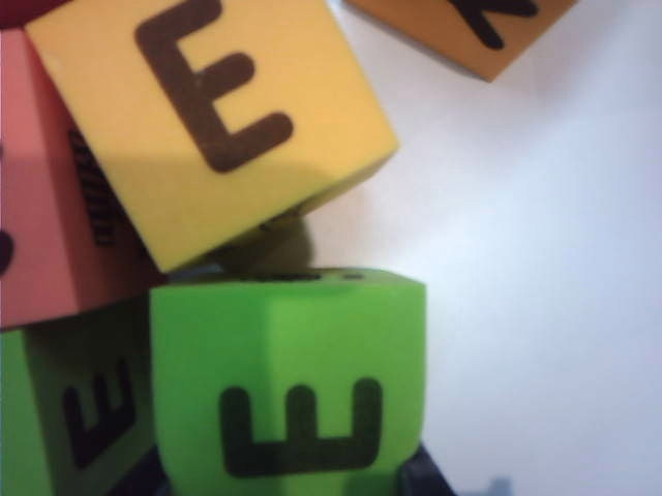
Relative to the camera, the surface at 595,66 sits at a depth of 138 mm.
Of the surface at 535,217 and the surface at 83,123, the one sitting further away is the surface at 535,217.
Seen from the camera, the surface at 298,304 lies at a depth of 85 mm.
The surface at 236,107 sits 84 mm from the camera.
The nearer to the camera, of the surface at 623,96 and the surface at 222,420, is the surface at 222,420.
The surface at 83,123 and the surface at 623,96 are 142 mm apart.
